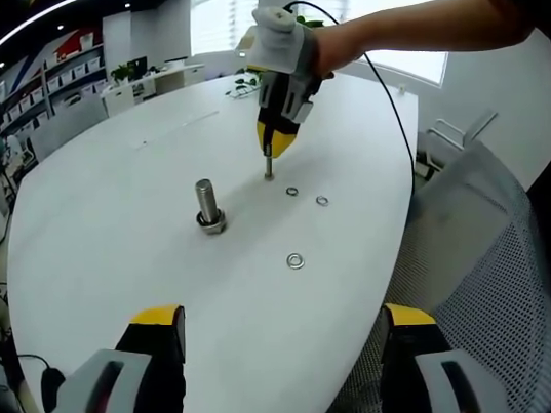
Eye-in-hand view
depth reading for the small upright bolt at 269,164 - 33.0cm
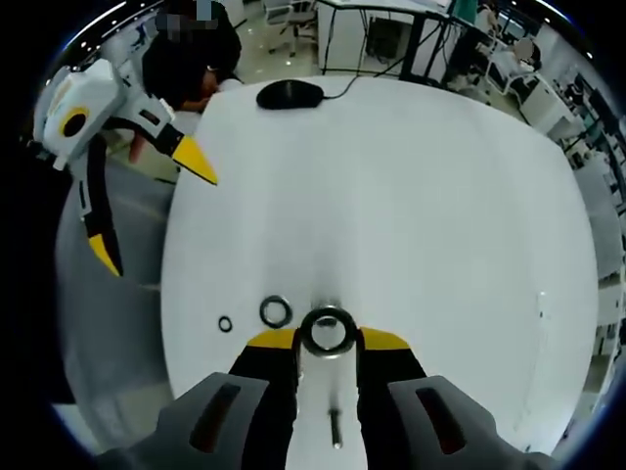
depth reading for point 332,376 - 18.3cm
